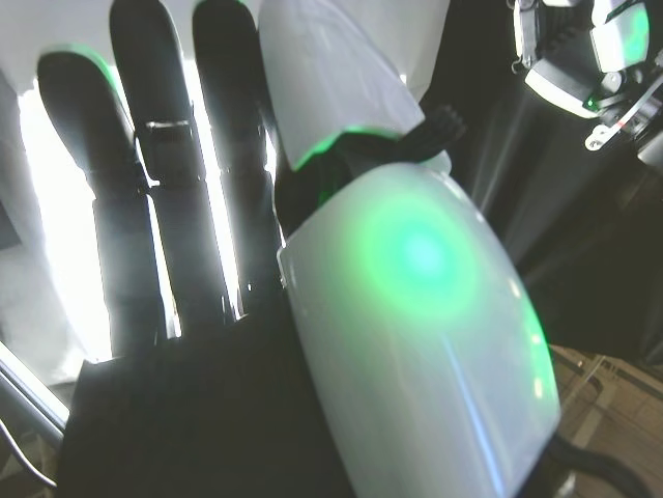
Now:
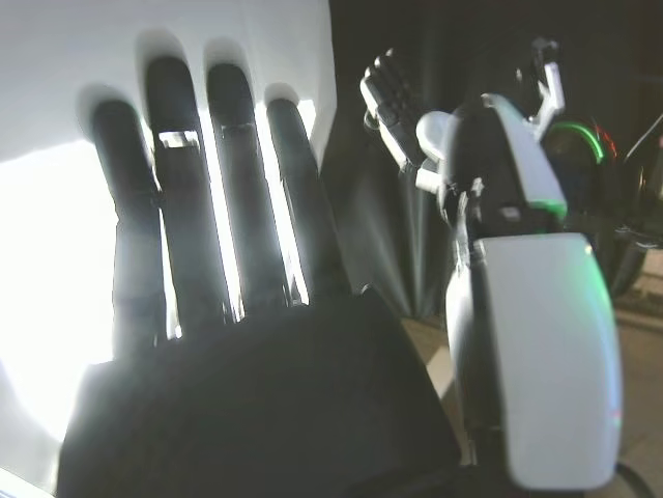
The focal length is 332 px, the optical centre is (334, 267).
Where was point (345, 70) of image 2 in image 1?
[446, 65]
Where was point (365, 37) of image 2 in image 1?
[477, 37]
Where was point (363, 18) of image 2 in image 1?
[482, 15]
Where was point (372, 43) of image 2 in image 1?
[483, 44]
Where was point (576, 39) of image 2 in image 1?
out of view
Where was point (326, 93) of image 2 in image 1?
[419, 86]
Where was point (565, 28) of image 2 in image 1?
out of view
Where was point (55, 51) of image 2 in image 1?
out of view
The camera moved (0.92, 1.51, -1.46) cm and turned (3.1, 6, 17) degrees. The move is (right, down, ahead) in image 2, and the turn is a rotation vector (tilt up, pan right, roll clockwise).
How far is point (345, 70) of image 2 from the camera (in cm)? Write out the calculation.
Same point in image 1: (446, 65)
Lens distortion: small
Corrected for the turn = (446, 65) rotated by (-3.1, -6, -17) degrees = (349, 75)
Parallax in y = 75 - 70 = 5 px, too small to triangulate
Depth ≈ 63.8 cm
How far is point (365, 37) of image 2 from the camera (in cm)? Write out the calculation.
Same point in image 1: (477, 37)
Lens distortion: too large to triangulate
Depth ≈ 62.3 cm
